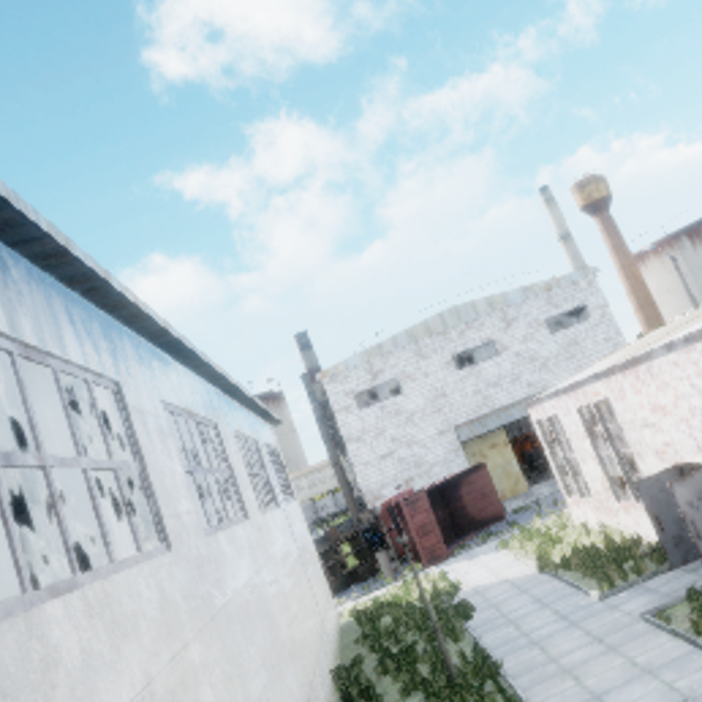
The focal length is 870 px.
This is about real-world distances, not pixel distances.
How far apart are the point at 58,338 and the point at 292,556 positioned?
17129 millimetres

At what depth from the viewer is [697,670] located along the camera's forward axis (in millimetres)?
14514

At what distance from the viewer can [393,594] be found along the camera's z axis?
33.6 meters

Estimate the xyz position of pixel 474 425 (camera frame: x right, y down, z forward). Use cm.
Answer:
(768, 421, 5276)

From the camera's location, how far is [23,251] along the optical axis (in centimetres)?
844

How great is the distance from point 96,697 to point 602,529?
24.7 metres

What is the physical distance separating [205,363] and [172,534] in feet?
21.7

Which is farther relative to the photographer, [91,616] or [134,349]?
[134,349]

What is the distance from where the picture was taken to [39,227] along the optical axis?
791 cm

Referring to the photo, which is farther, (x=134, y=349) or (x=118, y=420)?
(x=134, y=349)

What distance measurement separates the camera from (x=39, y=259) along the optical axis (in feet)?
28.8

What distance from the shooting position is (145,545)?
35.5m

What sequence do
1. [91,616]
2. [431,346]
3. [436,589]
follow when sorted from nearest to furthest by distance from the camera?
[91,616]
[436,589]
[431,346]

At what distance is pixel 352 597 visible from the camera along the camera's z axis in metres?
40.1

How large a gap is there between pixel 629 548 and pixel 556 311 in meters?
31.5

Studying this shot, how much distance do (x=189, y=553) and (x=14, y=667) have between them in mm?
6035

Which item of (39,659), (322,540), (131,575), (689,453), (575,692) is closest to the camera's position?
(39,659)

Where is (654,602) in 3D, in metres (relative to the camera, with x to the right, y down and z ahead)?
(6.73, 5.38, 19.40)

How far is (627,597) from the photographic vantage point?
20.8 m

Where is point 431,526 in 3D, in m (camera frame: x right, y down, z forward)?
(3.81, 7.60, 40.11)

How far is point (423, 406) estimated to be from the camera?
176ft

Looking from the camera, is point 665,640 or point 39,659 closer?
point 39,659

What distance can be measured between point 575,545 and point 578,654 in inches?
386
